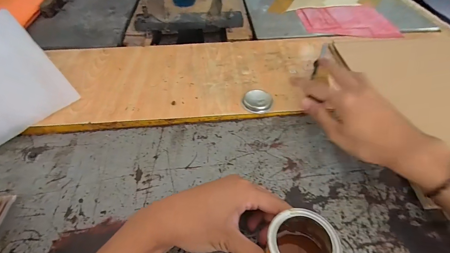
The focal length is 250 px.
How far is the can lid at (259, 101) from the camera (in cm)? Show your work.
Opposite edges: (242, 101), (273, 101)
Real size ~ 4.8 cm
Size in the image = 273 - 242 = 31 px
Distance = focal length * real size / size in the image = 250 * 4.8 / 31 = 38.7 cm
